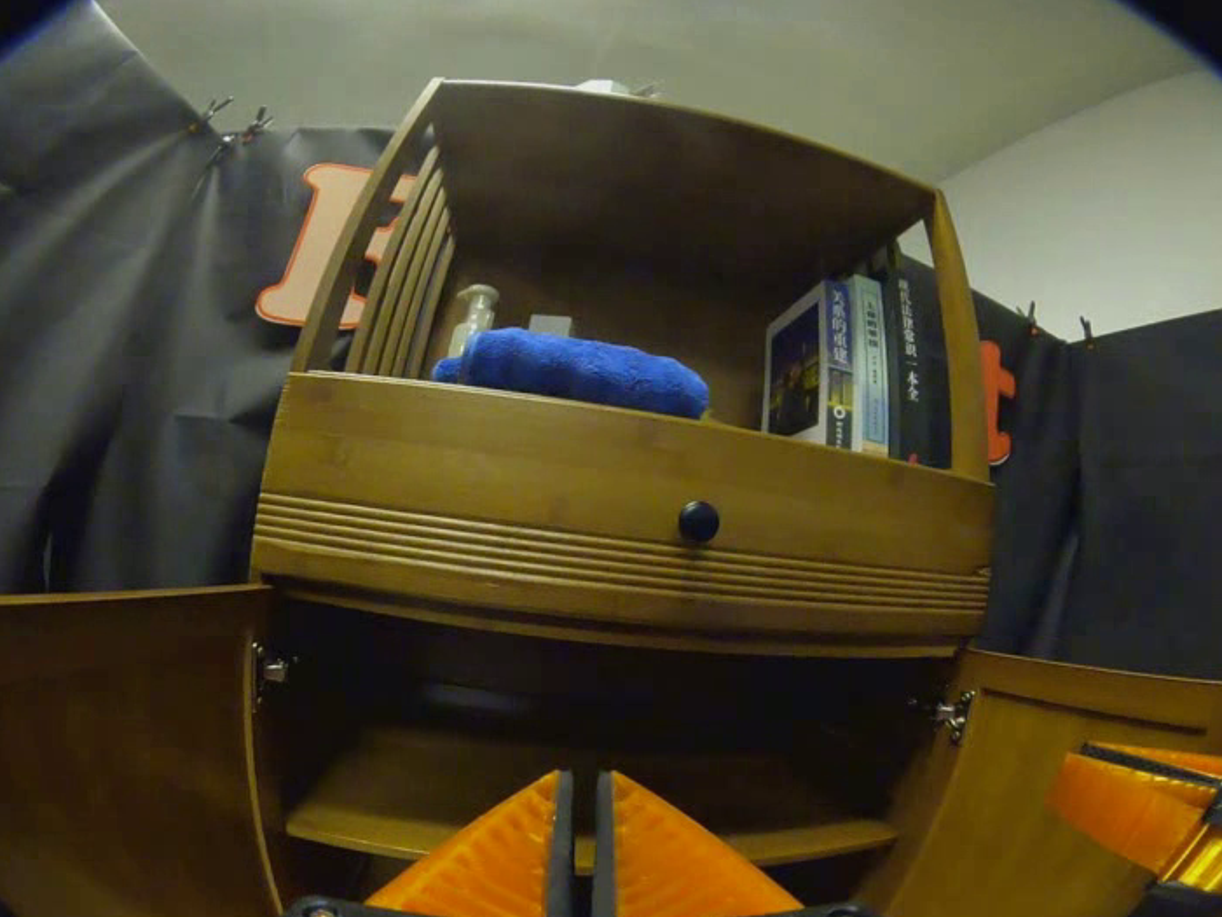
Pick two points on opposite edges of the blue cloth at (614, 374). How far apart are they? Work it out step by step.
True size: about 17.1 cm
Opposite edges: (464, 352), (708, 388)
Size in the image = sqrt((708 - 464)^2 + (388 - 352)^2) = 247 px
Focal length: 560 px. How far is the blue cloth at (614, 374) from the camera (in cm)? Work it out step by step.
Depth = focal length * true size / size in the image = 560 * 17.1 / 247 = 38.8 cm
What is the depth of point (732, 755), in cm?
59.3
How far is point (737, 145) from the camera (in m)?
0.448
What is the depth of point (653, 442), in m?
0.332
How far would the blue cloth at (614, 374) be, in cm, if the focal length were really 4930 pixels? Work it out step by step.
Depth = focal length * true size / size in the image = 4930 * 17.1 / 247 = 341.3 cm
